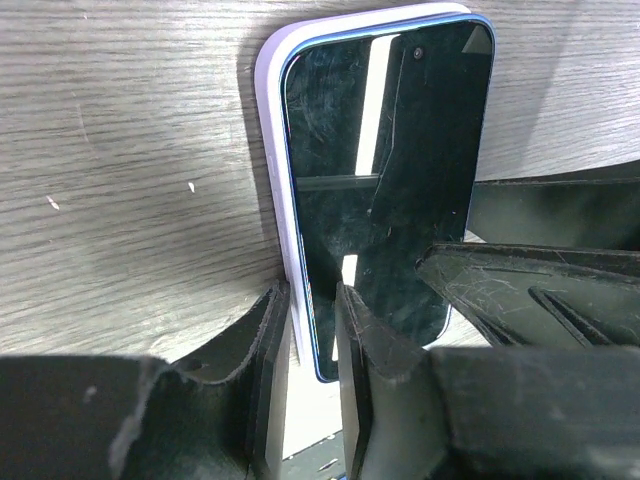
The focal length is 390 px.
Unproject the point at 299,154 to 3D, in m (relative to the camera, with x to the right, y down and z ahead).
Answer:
(-0.006, -0.026, 0.114)

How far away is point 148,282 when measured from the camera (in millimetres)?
123

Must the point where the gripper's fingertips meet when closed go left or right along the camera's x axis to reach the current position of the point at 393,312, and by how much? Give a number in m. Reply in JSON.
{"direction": "right", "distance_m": 0.035}

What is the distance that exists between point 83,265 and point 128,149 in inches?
1.43

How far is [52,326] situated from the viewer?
0.374 ft

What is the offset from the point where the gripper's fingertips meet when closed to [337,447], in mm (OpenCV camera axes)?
(14, 111, 96)

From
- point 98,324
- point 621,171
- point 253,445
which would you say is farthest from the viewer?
point 621,171

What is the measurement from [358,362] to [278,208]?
64mm

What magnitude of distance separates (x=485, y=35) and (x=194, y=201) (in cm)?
10.2

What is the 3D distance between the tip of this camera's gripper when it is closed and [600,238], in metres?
0.113

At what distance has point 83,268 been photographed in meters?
0.111

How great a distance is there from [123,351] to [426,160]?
12.2 centimetres

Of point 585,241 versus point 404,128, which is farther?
point 585,241

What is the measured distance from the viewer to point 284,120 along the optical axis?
4.22 inches

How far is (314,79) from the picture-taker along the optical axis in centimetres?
10.5

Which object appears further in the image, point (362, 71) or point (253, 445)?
point (362, 71)

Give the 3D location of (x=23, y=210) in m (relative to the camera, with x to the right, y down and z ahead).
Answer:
(-0.074, -0.008, 0.096)

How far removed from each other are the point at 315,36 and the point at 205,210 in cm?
5.9

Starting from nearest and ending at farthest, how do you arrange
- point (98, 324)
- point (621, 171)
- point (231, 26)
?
point (231, 26) < point (98, 324) < point (621, 171)

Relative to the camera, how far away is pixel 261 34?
104mm

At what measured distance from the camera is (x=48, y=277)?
0.107 metres

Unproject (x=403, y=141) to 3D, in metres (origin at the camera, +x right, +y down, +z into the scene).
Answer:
(0.027, -0.033, 0.127)

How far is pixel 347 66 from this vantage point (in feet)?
0.350

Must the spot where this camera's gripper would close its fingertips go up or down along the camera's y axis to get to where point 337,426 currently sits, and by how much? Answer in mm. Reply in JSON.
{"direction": "down", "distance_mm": 92}

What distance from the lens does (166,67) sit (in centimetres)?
9.7

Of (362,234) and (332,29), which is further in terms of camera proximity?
(362,234)

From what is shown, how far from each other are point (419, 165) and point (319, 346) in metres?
0.081
